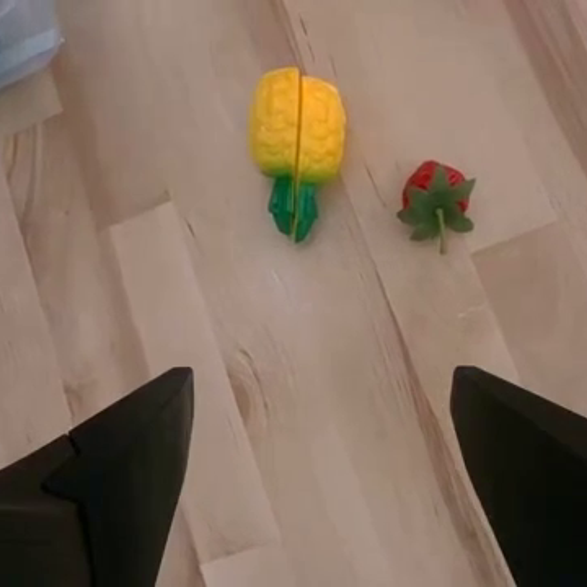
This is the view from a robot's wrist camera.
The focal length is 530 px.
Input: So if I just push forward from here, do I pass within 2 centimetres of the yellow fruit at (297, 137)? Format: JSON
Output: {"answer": false}
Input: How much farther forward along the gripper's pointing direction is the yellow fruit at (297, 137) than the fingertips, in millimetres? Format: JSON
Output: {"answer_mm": 160}
